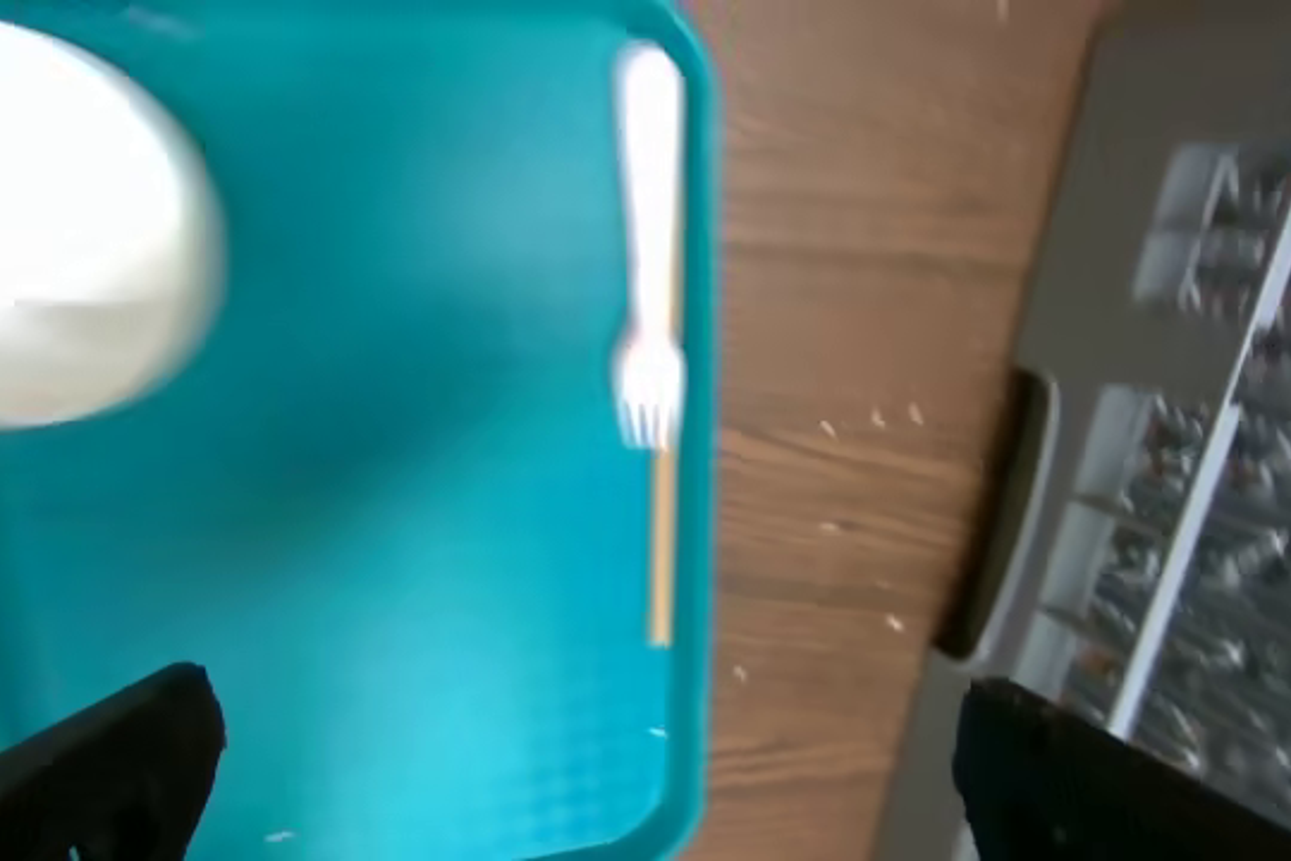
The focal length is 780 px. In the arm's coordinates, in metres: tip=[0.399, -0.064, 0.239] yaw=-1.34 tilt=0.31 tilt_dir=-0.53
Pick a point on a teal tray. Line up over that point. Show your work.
Teal tray: pixel (345, 524)
Where the gripper would land: (465, 384)
Gap right in the image ≈ -0.051 m
Gap up in the image ≈ -0.059 m
Image right, in the arm's axes = (cos(yaw), sin(yaw)) = (cos(-1.34), sin(-1.34)) = (0.229, -0.973)
Image up, in the arm's axes = (-sin(yaw), cos(yaw)) = (0.973, 0.229)
Move = gap right * image right + gap up * image up = -0.051 * (0.229, -0.973) + (-0.059) * (0.973, 0.229) = (-0.069, 0.036) m
Goal = tip + move = (0.399, -0.064) + (-0.069, 0.036) = (0.330, -0.028) m
Distance to move = sqrt((-0.069)^2 + 0.036^2) = 0.078 m
Lined up before the move (within 0.02 m)? 0.078 >= 0.02, so no
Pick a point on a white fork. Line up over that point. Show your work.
White fork: pixel (649, 82)
Where the gripper would land: (465, 384)
Gap right in the image ≈ 0.072 m
Gap up in the image ≈ 0.117 m
Image right, in the arm's axes = (cos(yaw), sin(yaw)) = (cos(-1.34), sin(-1.34)) = (0.229, -0.973)
Image up, in the arm's axes = (-sin(yaw), cos(yaw)) = (0.973, 0.229)
Move = gap right * image right + gap up * image up = 0.072 * (0.229, -0.973) + 0.117 * (0.973, 0.229) = (0.130, -0.043) m
Goal = tip + move = (0.399, -0.064) + (0.130, -0.043) = (0.529, -0.107) m
Distance to move = sqrt(0.130^2 + (-0.043)^2) = 0.137 m
Lined up before the move (within 0.02 m)? 0.137 >= 0.02, so no
